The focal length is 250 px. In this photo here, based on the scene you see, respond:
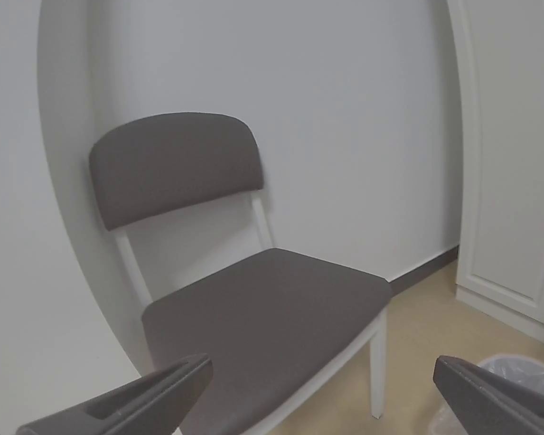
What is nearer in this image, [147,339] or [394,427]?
[147,339]

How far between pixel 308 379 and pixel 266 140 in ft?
1.937

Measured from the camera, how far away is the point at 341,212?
80.7 centimetres

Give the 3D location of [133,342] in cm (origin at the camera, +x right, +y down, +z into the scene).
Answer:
(-28.1, 23.4, 42.3)

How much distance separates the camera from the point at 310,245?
79.4 centimetres

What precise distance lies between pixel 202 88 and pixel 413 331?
41.02 inches

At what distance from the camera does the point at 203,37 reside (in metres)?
0.568

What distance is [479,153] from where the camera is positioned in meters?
0.615

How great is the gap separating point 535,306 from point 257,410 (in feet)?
2.993

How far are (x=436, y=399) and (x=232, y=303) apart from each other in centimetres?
62.5

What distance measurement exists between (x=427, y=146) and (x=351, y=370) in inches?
36.57

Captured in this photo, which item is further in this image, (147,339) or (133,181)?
(133,181)

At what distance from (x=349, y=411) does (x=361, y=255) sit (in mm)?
542

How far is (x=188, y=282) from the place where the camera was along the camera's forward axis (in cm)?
66.7

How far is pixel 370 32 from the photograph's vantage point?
2.298ft

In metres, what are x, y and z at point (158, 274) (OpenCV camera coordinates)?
(-0.308, 0.146, 0.634)

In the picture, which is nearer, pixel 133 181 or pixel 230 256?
pixel 133 181

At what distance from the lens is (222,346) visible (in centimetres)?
32.8

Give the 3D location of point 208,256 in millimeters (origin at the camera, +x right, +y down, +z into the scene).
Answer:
(-178, 104, 677)

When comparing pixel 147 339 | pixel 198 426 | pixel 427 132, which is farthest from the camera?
pixel 427 132

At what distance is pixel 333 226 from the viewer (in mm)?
808

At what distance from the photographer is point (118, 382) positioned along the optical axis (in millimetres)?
379

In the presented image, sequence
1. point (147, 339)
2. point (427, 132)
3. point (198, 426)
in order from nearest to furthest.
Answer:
point (198, 426), point (147, 339), point (427, 132)
